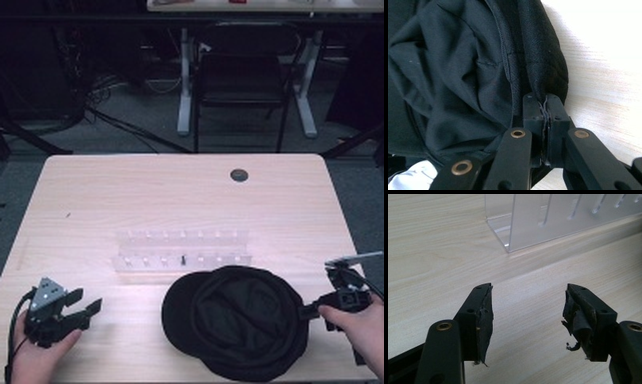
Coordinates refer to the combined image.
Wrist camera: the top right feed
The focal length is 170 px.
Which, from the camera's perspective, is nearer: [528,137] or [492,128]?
[528,137]

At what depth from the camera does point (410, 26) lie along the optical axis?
0.191m

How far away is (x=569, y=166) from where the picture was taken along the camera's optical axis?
0.072 metres

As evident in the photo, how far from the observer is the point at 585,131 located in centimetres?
7.2

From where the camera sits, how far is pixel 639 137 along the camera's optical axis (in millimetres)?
127

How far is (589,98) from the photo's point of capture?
14.6cm

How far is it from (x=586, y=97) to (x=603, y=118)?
0.022 m

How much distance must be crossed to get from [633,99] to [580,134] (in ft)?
0.286

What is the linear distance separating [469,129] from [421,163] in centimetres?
20.5

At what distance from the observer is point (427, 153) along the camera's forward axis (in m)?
0.193

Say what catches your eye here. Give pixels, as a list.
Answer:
- cap [531, 60]

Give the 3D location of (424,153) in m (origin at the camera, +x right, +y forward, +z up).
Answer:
(-0.101, 0.199, -0.066)

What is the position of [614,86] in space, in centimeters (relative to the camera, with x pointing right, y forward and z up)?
(8.0, 13.4, 0.7)

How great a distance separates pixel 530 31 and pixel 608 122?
0.328ft

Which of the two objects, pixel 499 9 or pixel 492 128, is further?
pixel 492 128

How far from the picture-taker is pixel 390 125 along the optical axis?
8.38 inches

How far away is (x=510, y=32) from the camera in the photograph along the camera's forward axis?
0.096 m

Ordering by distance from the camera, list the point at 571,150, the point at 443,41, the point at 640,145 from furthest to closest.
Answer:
1. the point at 443,41
2. the point at 640,145
3. the point at 571,150
